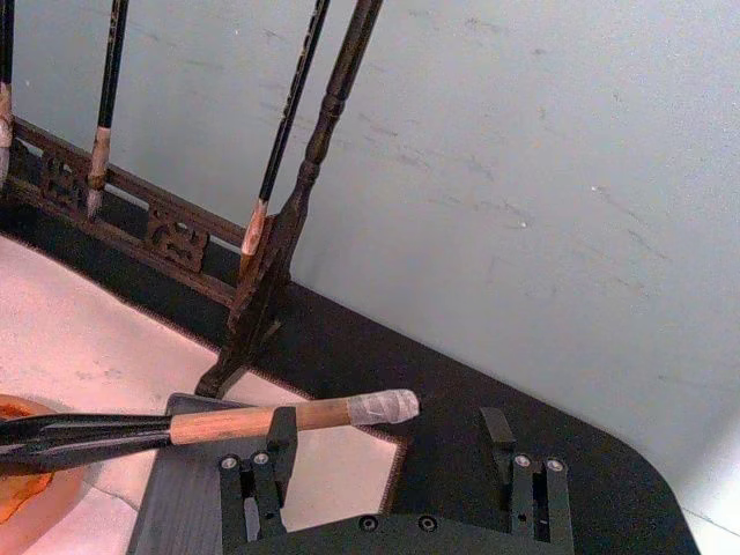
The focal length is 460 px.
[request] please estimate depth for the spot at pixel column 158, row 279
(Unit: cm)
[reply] Approximately 39.8 centimeters.
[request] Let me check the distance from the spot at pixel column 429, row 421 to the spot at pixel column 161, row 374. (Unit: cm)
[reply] Approximately 20.9 centimeters.
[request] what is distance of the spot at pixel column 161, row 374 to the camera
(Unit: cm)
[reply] Approximately 31.1 centimeters.
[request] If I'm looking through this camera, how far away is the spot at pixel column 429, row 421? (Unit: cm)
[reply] Approximately 37.3 centimeters.
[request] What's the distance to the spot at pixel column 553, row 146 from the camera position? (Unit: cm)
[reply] Approximately 38.3 centimeters.
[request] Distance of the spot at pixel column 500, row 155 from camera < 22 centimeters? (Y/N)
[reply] N.
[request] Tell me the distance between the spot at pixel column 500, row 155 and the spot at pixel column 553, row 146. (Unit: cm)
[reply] Approximately 4.4 centimeters.
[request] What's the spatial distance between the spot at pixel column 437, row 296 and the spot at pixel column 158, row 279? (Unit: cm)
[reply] Approximately 26.1 centimeters.
